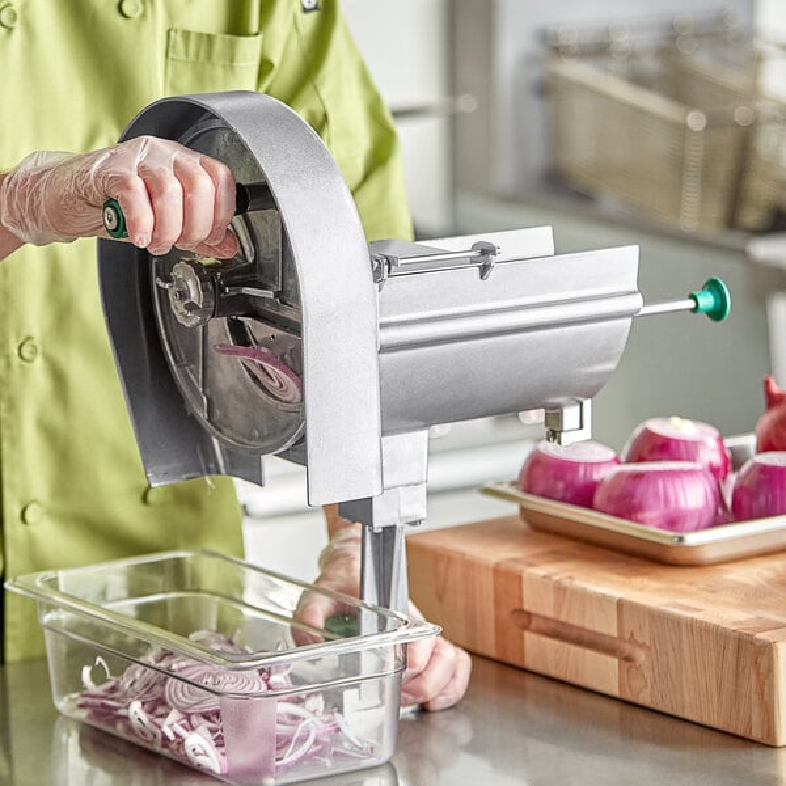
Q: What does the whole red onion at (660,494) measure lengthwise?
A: Approximately 0.09 m.
